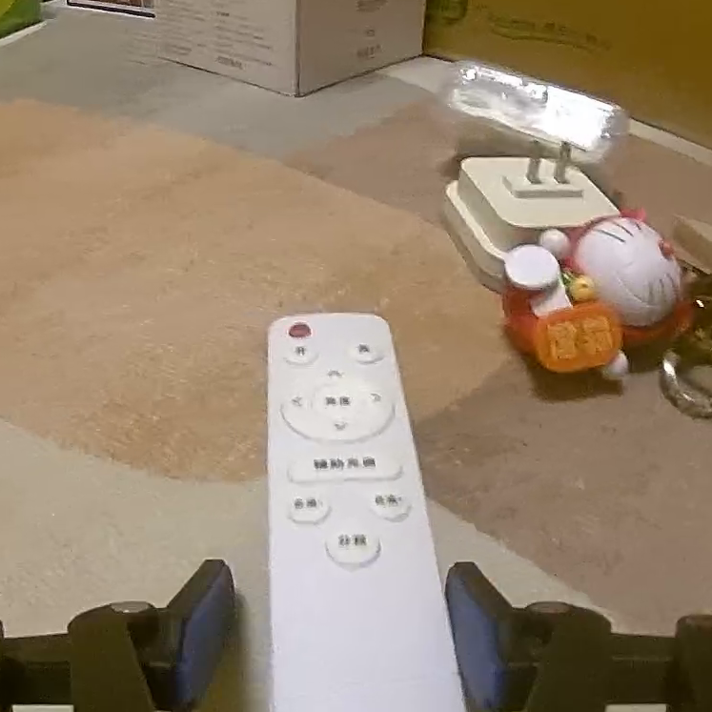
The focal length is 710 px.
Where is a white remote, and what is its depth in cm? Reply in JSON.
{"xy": [361, 648], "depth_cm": 13.1}
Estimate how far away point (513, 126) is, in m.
0.282
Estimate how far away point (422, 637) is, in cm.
13.3
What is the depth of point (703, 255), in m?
0.233
